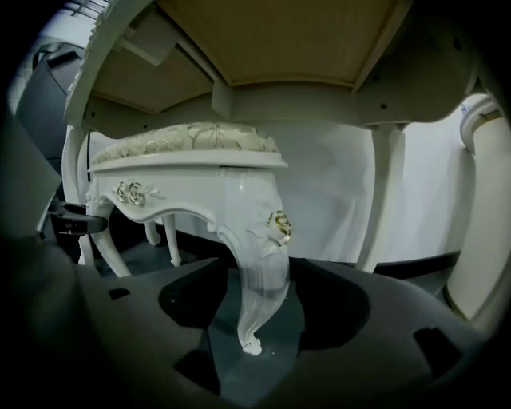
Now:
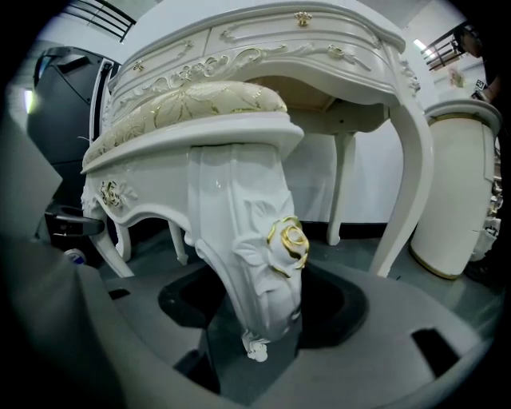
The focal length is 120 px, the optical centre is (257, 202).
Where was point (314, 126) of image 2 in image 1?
[341, 114]
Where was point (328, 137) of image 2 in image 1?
[361, 133]
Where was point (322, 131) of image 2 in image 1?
[352, 122]
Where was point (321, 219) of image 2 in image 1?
[345, 259]
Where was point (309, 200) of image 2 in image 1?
[329, 230]
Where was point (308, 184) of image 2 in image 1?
[329, 205]
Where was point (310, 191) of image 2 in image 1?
[331, 216]
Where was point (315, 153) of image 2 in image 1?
[342, 158]
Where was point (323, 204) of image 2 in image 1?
[349, 236]
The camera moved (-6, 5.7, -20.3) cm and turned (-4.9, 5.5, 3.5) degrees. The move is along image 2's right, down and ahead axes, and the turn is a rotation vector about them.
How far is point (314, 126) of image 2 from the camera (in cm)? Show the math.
Same point in image 1: (341, 114)
Lens distortion: too large to triangulate
Estimated depth ≈ 42.2 cm
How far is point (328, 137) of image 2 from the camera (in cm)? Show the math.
Same point in image 1: (361, 133)
Lens distortion: too large to triangulate
Estimated depth ≈ 49.6 cm
